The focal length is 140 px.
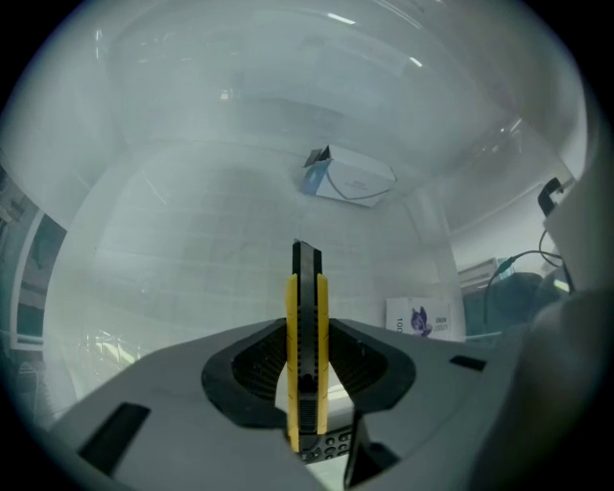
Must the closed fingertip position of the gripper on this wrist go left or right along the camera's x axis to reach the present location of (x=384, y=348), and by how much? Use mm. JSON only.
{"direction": "right", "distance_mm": 30}

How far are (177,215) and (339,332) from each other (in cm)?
29.9

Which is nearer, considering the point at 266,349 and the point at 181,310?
the point at 266,349

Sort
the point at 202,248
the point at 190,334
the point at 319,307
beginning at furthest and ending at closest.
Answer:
the point at 202,248 > the point at 190,334 > the point at 319,307

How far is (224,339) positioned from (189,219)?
0.240 metres

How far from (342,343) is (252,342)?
0.050 m

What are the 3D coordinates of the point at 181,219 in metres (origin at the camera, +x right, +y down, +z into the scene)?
(-0.220, -0.049, 0.205)

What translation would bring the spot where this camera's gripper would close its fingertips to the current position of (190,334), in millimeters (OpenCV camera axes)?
(-174, 71, 44)

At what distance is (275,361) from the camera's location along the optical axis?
7.4cm

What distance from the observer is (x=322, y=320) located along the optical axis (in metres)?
0.084

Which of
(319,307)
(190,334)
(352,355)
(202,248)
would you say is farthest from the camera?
(202,248)

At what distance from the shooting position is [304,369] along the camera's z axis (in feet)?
0.236

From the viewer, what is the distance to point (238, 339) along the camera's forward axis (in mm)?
65

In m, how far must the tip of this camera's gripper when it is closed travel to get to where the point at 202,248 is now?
0.205

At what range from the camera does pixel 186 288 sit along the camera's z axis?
17.5 centimetres

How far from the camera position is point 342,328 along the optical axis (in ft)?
0.253

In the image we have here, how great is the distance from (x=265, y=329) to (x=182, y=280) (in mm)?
194

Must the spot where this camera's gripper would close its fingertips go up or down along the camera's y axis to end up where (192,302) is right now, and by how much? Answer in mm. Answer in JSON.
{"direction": "down", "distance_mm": 28}

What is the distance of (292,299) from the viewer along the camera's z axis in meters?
0.089

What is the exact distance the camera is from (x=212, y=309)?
17.7 centimetres

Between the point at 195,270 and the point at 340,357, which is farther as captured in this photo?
the point at 195,270

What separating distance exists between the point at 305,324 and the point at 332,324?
1.7 cm

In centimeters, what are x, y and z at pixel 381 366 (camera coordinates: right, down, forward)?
(3.5, 5.7, 5.3)

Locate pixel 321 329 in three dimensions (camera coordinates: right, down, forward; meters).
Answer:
(0.009, 0.051, 0.082)

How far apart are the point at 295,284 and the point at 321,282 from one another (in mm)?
17

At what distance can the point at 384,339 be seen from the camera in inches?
2.54
